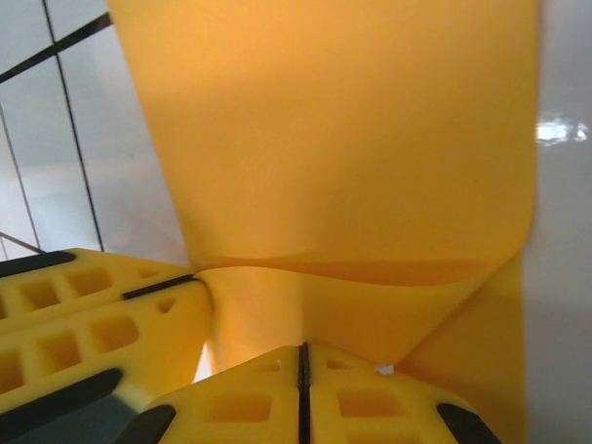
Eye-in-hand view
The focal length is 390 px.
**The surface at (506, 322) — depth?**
That's 2.5 in.

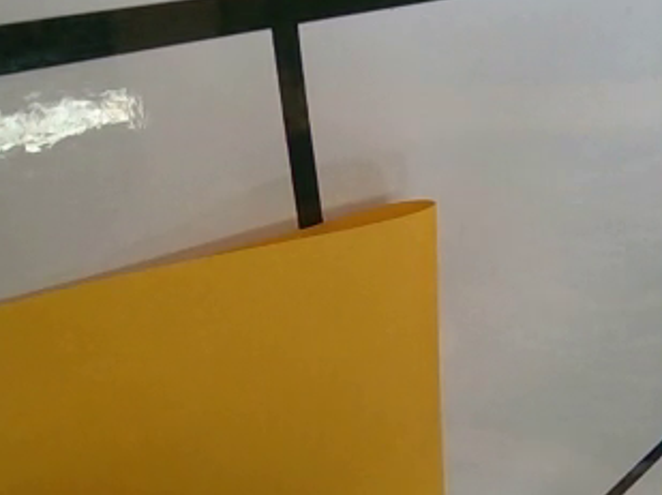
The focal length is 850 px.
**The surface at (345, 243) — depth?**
That's 3.9 in.

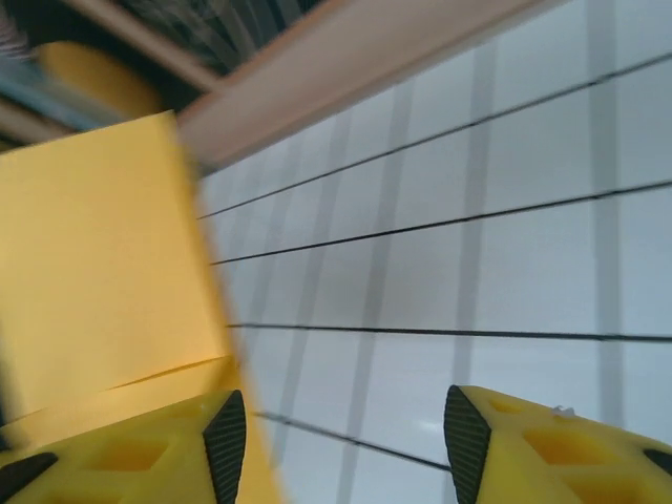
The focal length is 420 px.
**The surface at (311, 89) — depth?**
That's 23.6 in.

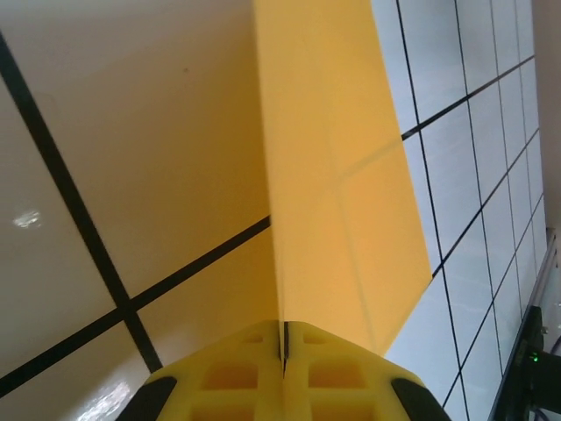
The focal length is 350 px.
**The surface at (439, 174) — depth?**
That's 9.6 in.

